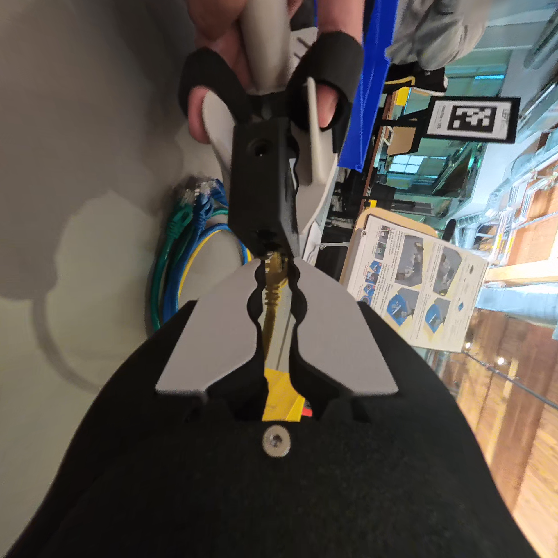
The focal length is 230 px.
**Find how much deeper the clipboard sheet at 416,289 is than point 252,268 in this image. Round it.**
Roughly 48 centimetres farther from the camera.

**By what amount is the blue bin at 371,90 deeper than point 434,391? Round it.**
The blue bin at 371,90 is farther by 39 centimetres.

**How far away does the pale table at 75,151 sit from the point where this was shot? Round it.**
The camera is 12 centimetres from the pale table at 75,151.

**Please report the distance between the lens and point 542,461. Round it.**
About 296 centimetres from the camera.

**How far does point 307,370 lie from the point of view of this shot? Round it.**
Depth: 7 centimetres.

